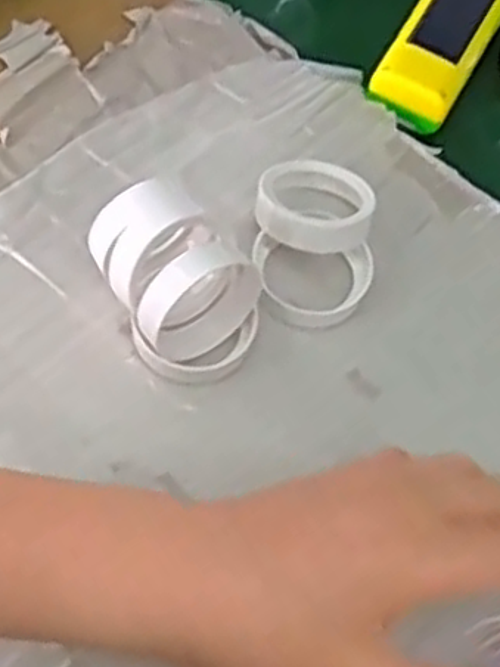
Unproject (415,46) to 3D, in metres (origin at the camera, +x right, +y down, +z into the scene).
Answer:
(0.077, -0.135, 0.465)

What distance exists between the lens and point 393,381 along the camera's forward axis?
418mm

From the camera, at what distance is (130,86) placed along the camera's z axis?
470mm

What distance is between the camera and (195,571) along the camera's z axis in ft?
0.969

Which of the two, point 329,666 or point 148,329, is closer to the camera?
point 329,666

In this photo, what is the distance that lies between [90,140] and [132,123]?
0.022 m

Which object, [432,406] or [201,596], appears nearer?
[201,596]

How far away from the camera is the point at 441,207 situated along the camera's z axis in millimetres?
455

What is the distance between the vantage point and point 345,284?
0.430 metres

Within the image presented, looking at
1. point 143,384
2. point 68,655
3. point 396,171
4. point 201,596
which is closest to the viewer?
point 201,596

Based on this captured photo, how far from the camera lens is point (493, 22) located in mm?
479

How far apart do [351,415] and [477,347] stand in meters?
0.064

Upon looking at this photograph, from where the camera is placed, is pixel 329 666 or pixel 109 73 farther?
pixel 109 73

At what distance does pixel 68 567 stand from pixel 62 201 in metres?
0.203

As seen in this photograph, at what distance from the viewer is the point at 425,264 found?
1.445 feet

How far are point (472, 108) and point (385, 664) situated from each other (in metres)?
0.320

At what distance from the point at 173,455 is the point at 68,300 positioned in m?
0.083

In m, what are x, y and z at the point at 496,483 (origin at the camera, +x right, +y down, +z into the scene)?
(0.085, 0.052, 0.337)

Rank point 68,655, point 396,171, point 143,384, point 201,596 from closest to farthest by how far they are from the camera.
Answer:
point 201,596
point 68,655
point 143,384
point 396,171

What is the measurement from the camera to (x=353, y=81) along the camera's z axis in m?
0.480

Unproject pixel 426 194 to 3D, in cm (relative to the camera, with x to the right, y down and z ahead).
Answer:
(8.2, -6.5, 45.8)

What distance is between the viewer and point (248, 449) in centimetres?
40.2
